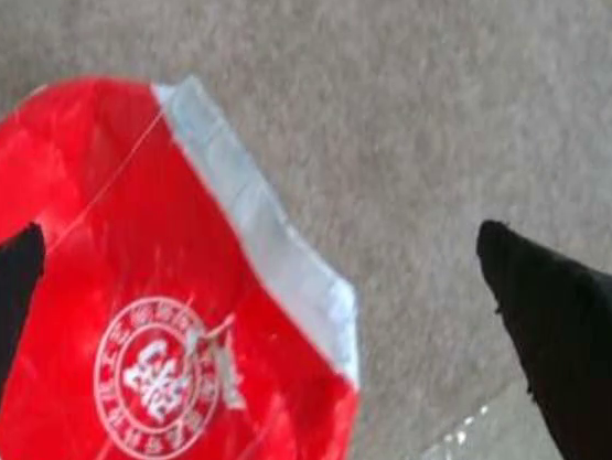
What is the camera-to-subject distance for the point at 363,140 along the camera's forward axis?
282 mm

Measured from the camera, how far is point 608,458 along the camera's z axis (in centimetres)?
9.6

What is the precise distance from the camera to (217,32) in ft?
0.846

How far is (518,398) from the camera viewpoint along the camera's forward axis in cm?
27.9

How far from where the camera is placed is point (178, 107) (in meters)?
0.177

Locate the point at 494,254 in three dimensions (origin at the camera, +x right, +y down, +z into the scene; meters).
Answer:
(0.041, 0.004, 0.129)

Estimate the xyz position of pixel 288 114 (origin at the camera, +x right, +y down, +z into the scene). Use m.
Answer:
(-0.009, -0.042, 0.265)

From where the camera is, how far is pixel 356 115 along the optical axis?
285mm

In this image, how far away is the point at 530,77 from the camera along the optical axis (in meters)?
0.362

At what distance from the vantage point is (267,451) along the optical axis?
17.7 cm

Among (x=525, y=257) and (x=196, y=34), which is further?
(x=196, y=34)

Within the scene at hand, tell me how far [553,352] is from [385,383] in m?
0.141

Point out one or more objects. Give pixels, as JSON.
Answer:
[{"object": "wrapper", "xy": [152, 366]}]

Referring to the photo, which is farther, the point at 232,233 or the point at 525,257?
the point at 232,233

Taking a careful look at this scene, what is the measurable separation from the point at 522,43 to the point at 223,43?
8.09 inches

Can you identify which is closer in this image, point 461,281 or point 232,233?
point 232,233

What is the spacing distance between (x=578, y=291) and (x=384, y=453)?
0.147 metres

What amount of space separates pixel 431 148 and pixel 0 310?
0.244 meters
